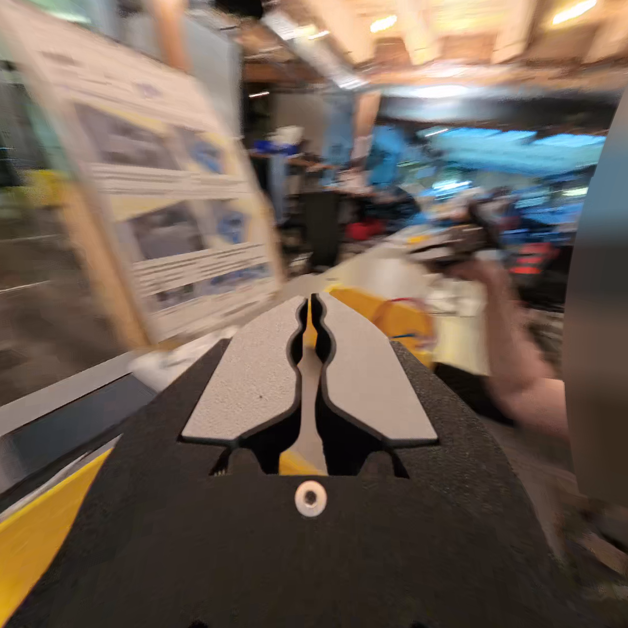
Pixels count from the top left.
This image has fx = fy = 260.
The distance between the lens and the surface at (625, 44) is 3.54 meters.
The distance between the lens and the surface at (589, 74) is 3.82 meters.
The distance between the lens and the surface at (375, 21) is 4.44 meters.
